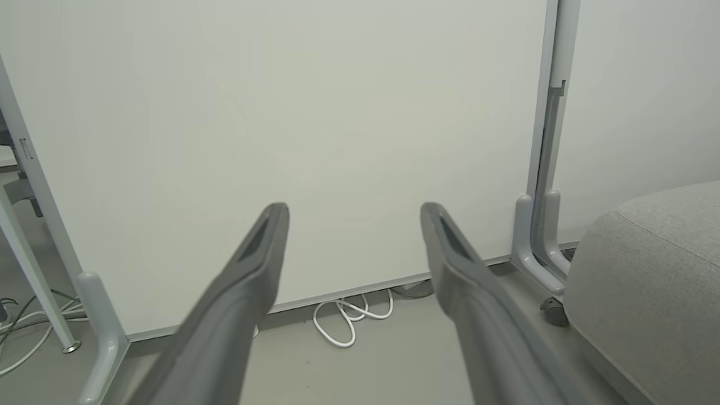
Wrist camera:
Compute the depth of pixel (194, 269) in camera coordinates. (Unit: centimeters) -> 72.9
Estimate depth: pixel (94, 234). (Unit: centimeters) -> 65.9
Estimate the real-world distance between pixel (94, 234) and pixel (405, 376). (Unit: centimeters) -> 66.4
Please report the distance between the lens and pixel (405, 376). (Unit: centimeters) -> 70.3
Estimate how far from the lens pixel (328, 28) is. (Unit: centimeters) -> 60.3
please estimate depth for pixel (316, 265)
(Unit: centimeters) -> 78.9
